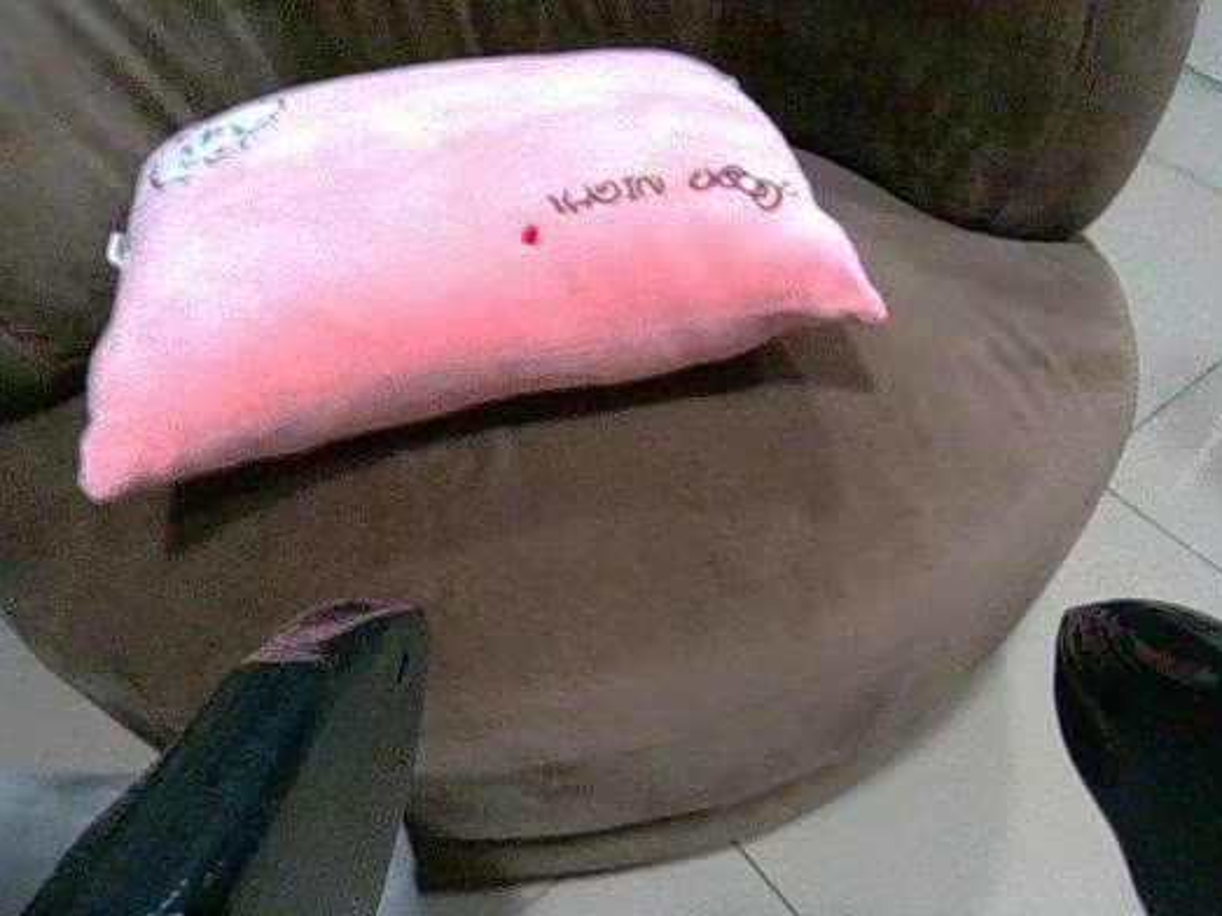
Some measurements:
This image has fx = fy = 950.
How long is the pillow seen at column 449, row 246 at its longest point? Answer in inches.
I'd guess 14 in.

